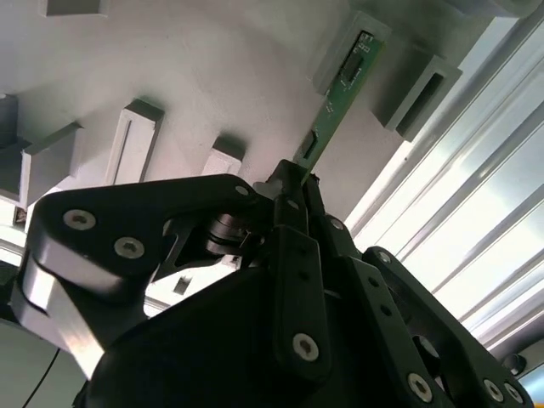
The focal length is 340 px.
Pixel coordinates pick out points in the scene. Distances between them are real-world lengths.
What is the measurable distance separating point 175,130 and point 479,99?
161 mm

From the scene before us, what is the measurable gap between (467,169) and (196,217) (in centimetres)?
16.9

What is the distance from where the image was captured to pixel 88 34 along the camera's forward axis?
0.157 m

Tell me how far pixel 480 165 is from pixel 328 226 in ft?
0.415

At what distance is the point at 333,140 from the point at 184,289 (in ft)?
0.528

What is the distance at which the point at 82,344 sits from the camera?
0.215 ft

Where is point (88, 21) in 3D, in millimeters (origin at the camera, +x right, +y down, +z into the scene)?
(-84, -84, 154)

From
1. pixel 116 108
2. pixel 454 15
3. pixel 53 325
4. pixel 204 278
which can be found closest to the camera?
pixel 53 325

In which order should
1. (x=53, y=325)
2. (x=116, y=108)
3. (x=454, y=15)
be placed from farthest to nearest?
(x=116, y=108)
(x=454, y=15)
(x=53, y=325)

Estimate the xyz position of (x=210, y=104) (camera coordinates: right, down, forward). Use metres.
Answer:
(-0.031, -0.050, 0.172)

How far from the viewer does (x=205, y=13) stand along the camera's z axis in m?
0.151

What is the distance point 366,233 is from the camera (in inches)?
8.76

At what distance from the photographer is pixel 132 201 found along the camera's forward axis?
8.5cm

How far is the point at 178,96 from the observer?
0.170m

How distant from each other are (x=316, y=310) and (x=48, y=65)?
0.583 feet

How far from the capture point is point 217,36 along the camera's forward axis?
0.511 feet

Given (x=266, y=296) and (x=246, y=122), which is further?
(x=246, y=122)

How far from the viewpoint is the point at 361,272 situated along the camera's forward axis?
0.094 meters

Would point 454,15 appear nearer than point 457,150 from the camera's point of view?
Yes

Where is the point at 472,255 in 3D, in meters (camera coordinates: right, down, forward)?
(0.137, 0.036, 0.228)

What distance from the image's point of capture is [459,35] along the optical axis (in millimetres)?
151

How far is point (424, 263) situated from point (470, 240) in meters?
0.033

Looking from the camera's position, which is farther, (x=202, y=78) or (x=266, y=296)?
(x=202, y=78)
